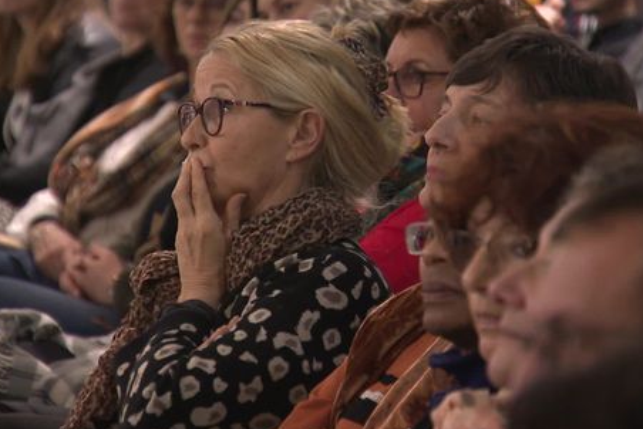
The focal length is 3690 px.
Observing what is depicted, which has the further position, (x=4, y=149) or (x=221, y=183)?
(x=4, y=149)

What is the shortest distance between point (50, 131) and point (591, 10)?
1592 millimetres

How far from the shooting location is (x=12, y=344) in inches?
278

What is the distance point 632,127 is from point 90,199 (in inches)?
195

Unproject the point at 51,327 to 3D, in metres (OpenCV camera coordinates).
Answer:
(-0.52, 0.22, 7.18)

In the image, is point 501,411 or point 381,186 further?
point 381,186

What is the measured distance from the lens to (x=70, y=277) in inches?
338

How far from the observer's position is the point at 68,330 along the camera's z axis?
315 inches

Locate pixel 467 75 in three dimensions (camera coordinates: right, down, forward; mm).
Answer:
(202, -192, 5111)

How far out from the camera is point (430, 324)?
446 cm

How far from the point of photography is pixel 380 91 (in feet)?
19.1

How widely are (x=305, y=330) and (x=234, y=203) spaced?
52 centimetres

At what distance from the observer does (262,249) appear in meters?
5.49

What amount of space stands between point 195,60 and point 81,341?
5.11 feet

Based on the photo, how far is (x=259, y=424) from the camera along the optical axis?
5.21 m

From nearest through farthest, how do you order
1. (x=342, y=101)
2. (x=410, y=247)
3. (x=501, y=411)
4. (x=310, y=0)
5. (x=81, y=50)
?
(x=501, y=411)
(x=410, y=247)
(x=342, y=101)
(x=310, y=0)
(x=81, y=50)

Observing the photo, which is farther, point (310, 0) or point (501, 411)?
point (310, 0)

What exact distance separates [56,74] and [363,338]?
19.0ft

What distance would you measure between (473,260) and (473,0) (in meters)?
2.28

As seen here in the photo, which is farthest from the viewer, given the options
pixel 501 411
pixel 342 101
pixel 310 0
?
pixel 310 0

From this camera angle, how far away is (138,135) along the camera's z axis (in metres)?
8.97

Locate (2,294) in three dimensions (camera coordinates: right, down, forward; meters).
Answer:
(-0.70, 0.18, 8.13)

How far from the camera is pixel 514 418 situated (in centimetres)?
275
